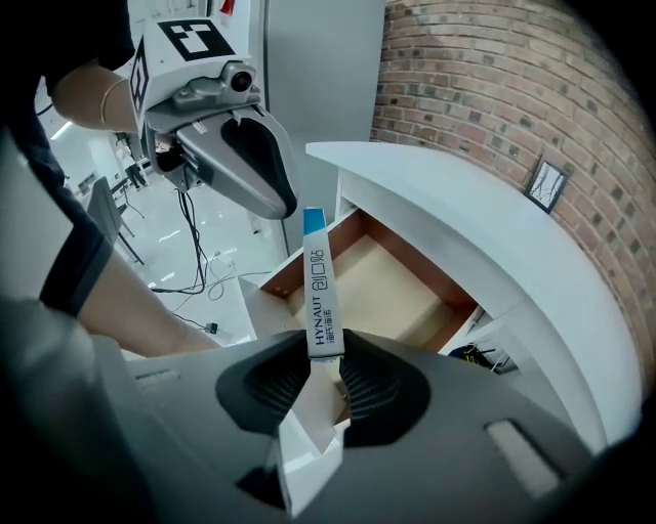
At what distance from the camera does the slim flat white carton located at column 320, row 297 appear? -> 10.9 cm, roughly.
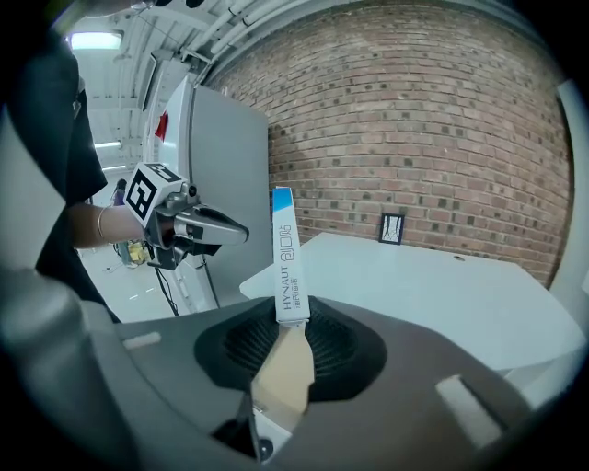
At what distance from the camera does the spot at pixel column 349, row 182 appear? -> 69.5 cm, roughly.
